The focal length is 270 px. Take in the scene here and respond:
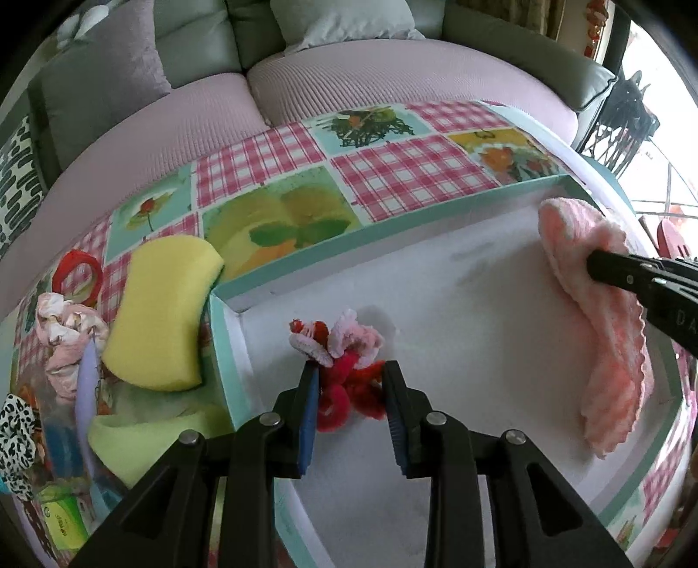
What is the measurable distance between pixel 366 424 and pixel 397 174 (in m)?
0.184

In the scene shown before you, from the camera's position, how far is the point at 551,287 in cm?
14.6

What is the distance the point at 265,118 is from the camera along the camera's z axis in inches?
13.25

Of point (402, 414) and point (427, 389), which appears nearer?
point (402, 414)

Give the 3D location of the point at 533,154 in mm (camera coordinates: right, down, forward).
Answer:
(205, -160, 211)

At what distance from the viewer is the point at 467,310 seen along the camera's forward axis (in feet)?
0.475

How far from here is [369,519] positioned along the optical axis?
0.102 meters

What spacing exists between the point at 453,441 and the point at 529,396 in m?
0.094

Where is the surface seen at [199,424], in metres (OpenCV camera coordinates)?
(-0.075, 0.063, 0.111)

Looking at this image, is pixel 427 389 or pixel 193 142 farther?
pixel 193 142

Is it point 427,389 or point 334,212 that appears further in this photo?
point 334,212

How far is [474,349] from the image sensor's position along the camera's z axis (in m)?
0.135

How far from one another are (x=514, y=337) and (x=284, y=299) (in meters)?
0.138

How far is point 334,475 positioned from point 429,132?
0.298 m

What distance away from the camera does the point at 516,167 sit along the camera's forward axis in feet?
0.661

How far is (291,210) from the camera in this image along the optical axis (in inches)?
7.45

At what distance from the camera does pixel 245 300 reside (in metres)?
0.144

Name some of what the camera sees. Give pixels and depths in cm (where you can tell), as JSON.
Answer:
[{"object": "leopard-print scrunchie", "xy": [15, 441]}, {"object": "light green cloth", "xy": [131, 441]}, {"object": "sock", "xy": [602, 341]}, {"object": "shallow teal-rimmed tray", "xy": [288, 273], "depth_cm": 14.3}, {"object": "pale pink crumpled cloth", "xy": [66, 332]}, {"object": "yellow sponge", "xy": [162, 310], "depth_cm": 12.7}]
